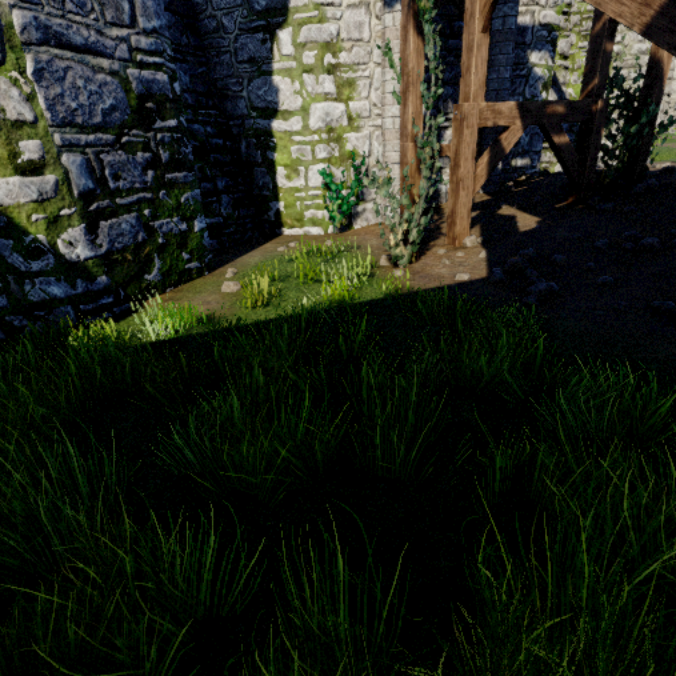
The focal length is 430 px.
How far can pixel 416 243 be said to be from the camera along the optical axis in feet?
26.0

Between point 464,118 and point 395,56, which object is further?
point 395,56

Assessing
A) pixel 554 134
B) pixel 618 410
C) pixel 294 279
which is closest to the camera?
pixel 618 410

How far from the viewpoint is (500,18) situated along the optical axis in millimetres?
10524

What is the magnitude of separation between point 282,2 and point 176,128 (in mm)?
4514

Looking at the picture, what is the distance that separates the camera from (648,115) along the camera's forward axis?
29.5 ft

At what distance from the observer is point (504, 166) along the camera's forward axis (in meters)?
12.6

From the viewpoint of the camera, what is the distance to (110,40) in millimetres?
6092

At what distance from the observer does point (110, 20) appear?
607cm

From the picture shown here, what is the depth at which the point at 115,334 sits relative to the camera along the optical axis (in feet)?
17.7

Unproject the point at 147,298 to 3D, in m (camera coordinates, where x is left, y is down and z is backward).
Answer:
(3.11, -0.63, -7.05)

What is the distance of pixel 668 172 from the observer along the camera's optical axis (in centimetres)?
961

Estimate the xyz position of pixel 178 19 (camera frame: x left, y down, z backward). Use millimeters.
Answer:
(3581, -7105, -10048)

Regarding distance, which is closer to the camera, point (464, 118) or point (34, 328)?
point (34, 328)

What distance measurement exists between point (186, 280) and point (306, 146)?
4877mm

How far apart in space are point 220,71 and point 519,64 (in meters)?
7.67

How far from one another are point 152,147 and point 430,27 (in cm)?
465

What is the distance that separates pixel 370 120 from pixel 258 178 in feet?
10.3

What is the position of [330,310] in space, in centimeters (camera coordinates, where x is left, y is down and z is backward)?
(11, -39, -618)

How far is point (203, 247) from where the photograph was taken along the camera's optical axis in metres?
8.20

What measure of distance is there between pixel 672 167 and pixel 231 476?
11562 mm

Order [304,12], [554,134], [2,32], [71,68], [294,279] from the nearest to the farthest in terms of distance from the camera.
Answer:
[2,32], [71,68], [294,279], [554,134], [304,12]

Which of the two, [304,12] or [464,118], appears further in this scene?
[304,12]
